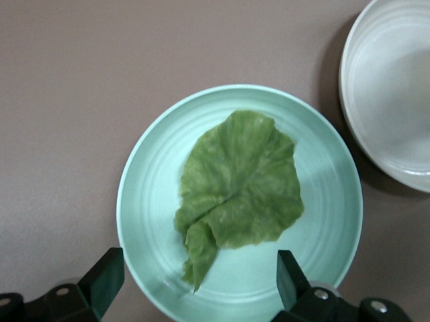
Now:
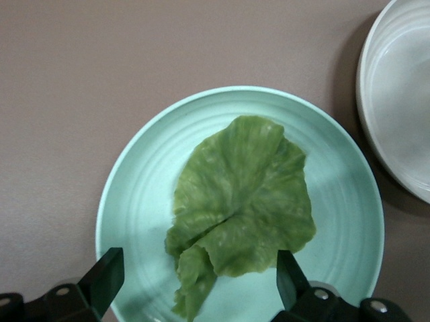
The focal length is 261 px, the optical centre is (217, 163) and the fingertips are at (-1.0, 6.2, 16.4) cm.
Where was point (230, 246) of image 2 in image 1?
[230, 223]
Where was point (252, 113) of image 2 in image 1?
[246, 108]
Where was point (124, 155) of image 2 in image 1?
[137, 148]
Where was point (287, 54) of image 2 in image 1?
[277, 53]
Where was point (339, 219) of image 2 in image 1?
[325, 198]
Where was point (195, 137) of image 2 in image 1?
[198, 130]
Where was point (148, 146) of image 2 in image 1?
[157, 139]
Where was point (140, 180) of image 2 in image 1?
[151, 168]
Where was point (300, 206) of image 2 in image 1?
[290, 188]
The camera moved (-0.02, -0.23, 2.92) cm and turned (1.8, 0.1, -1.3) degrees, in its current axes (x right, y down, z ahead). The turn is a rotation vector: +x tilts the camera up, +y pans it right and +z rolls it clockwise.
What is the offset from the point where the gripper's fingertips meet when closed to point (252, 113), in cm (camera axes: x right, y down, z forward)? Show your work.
Match in image 1: (246, 108)
Lens distortion: small
Corrected for the turn = (246, 108) rotated by (-1.8, -0.1, 1.3) degrees = (247, 117)
Disparity in x = 247 - 252 = -5 px, too small to triangulate
Depth ~ 19.4 cm
Right of the camera = (x - centre x) * depth / focal length = (252 - 217) * 19.4 / 261 = 2.6 cm
Down from the camera = (y - centre y) * depth / focal length = (113 - 163) * 19.4 / 261 = -3.7 cm
Offset = (right, down, depth) - fingertips = (2.6, -3.7, 19.4) - (-1.0, 6.2, 16.4) = (3.6, -9.9, 3.0) cm
If I closed now, would that point be between the fingertips? no
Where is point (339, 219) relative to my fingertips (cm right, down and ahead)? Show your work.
Match in image 1: (325, 198)
Lens distortion: small
Corrected for the turn = (325, 198) rotated by (-1.8, -0.1, 1.3) degrees = (324, 209)
Disparity in x = 324 - 339 = -15 px
Pixels from centre = 324 - 217 = 107 px
Depth = (focal length * move right - pixels from centre * move ahead) / disparity = (261 * (-0.02) - 107 * 2.92) / (-15) = (-5.22 - 312.44) / (-15) = -317.66 / (-15) = 21.2 cm
Right of the camera = (x - centre x) * depth / focal length = (339 - 217) * 21.2 / 261 = 9.9 cm
Down from the camera = (y - centre y) * depth / focal length = (219 - 163) * 21.2 / 261 = 4.5 cm
Offset = (right, down, depth) - fingertips = (9.9, 4.5, 21.2) - (-1.0, 6.2, 16.4) = (10.9, -1.7, 4.8) cm
If I closed now, would that point be between the fingertips? no
